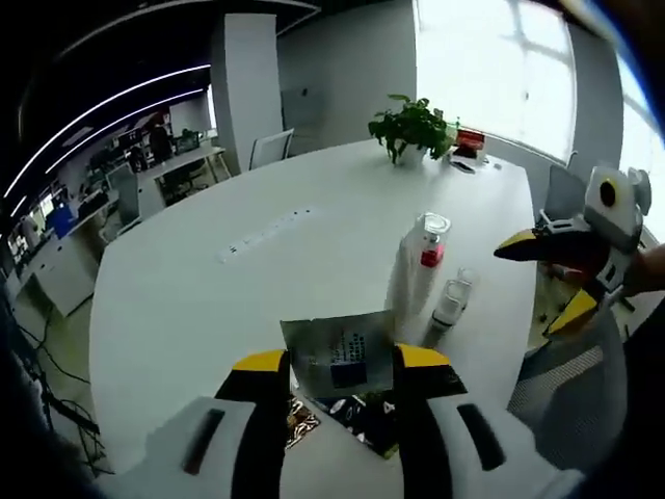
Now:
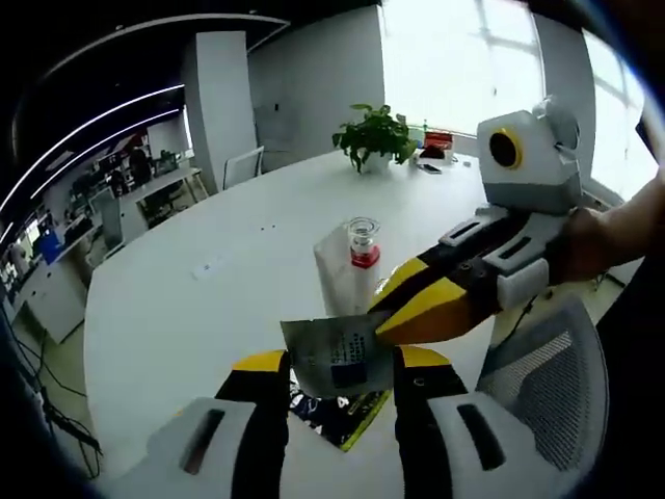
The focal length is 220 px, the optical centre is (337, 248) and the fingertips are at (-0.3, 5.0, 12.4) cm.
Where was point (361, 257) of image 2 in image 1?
[427, 254]
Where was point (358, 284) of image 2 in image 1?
[420, 284]
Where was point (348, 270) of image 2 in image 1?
[416, 269]
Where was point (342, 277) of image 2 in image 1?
[412, 275]
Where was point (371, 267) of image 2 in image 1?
[436, 266]
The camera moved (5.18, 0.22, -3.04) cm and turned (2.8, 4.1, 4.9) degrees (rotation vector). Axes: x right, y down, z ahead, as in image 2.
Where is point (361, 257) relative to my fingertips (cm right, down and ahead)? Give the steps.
In image 1: (427, 254)
Lens distortion: too large to triangulate
Depth ≈ 26.8 cm
Right of the camera = (x - centre x) · depth / focal length = (361 - 337) · 26.8 / 220 = 2.9 cm
Down from the camera = (y - centre y) · depth / focal length = (257 - 248) · 26.8 / 220 = 1.1 cm
From the fingertips = (right, down, depth) - fingertips = (2.9, 1.1, 26.8) - (-0.3, 5.0, 12.4) = (3.2, -3.9, 14.4) cm
Is that point where the fingertips would close? no
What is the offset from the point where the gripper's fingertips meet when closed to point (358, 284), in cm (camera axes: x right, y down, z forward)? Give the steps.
In image 1: (420, 284)
Lens distortion: small
Without the rotation = (420, 284) rotated by (-2.8, -4.1, -4.9) degrees = (406, 288)
Disparity in x = 406 - 358 = 48 px
Pixels from centre = 406 - 337 = 69 px
Depth = (focal length · move right - pixels from centre · move ahead) / disparity = (220 · 5.18 - 69 · (-3.04)) / 48 = (1139.6 - (-209.76)) / 48 = 1349.36 / 48 = 28.1 cm
Right of the camera = (x - centre x) · depth / focal length = (358 - 337) · 28.1 / 220 = 2.7 cm
Down from the camera = (y - centre y) · depth / focal length = (284 - 248) · 28.1 / 220 = 4.6 cm
From the fingertips = (right, down, depth) - fingertips = (2.7, 4.6, 28.1) - (-0.3, 5.0, 12.4) = (3.0, -0.4, 15.7) cm
Is that point where the fingertips would close? no
